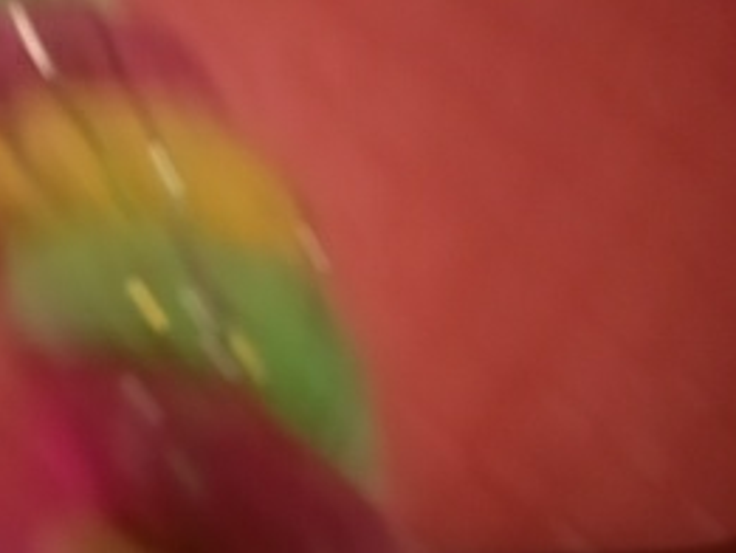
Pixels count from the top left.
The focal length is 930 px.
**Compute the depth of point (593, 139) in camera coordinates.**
9.1 centimeters

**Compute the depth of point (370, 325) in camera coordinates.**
8.2 centimeters

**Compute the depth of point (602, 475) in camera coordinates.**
8.8 centimeters

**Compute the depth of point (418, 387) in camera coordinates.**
8.3 centimeters

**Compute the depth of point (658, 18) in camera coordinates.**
9.5 centimeters

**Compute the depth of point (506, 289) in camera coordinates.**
8.7 centimeters

